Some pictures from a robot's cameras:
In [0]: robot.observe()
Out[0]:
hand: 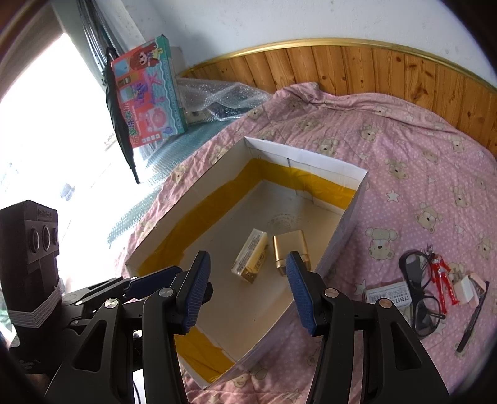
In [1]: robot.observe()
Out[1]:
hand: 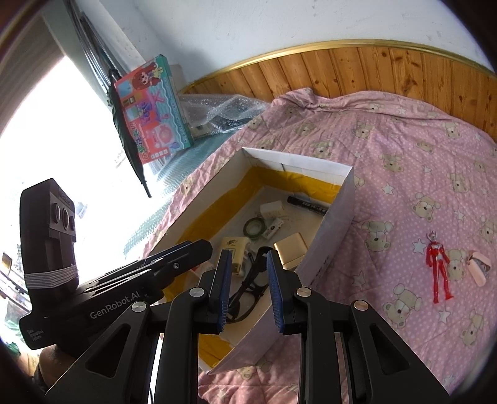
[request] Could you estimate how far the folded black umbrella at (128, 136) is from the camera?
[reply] ~69.6 cm.
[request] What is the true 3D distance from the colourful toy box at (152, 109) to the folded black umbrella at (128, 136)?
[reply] ~17.4 cm.
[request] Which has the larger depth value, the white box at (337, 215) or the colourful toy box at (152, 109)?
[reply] The colourful toy box.
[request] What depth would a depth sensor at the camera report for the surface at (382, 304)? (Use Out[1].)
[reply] ~19.8 cm.
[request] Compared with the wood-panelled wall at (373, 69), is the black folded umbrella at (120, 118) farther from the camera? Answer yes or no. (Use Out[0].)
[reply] Yes.
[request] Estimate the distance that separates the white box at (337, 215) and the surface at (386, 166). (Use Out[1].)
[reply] ~23.6 cm.
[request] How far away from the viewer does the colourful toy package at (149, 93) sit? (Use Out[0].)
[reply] ~65.7 cm.
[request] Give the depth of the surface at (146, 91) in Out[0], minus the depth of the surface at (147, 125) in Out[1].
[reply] -12.3 cm.
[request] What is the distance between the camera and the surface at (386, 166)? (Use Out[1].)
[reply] ~32.6 cm.
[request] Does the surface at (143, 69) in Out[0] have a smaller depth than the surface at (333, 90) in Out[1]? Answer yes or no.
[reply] No.
